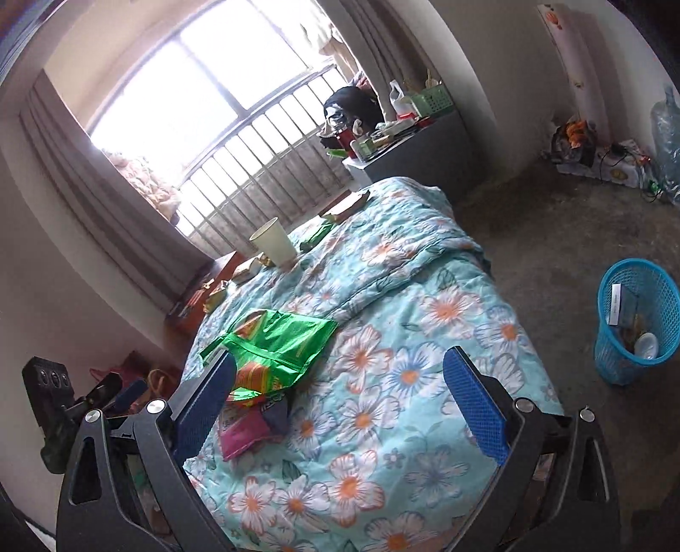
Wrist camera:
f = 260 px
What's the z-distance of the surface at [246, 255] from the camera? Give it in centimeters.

254.1

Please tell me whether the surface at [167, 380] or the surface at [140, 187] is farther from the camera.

surface at [140, 187]

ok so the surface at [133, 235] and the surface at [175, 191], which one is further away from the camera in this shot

surface at [175, 191]

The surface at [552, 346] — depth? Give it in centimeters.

50.8

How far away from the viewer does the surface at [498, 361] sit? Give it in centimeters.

17.6

